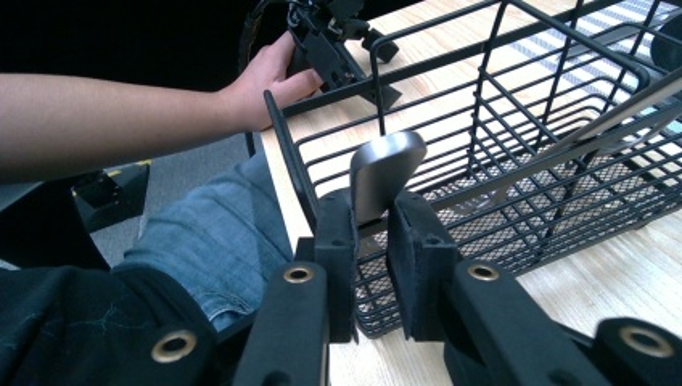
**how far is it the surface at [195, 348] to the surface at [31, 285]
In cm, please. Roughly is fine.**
30

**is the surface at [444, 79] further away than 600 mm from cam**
No.

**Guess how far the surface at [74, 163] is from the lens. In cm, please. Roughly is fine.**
31

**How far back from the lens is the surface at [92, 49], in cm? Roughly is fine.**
98

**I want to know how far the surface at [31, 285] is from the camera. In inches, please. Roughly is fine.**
10

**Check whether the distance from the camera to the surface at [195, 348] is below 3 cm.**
No.

